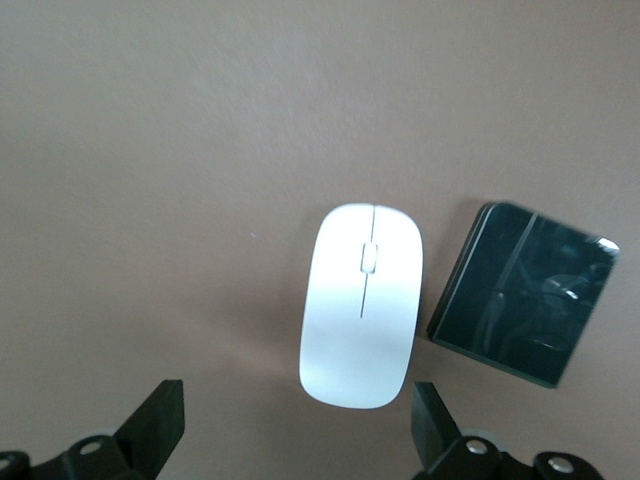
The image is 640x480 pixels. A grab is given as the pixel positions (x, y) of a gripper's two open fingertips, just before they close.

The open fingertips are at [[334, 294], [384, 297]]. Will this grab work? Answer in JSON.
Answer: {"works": false, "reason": "too_narrow"}

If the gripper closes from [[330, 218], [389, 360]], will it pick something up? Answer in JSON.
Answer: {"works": false, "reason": "too_narrow"}

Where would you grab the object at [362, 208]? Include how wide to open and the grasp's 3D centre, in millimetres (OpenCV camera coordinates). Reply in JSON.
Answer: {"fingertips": [[288, 293], [429, 312]], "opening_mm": 80, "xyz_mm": [20, 33, 218]}

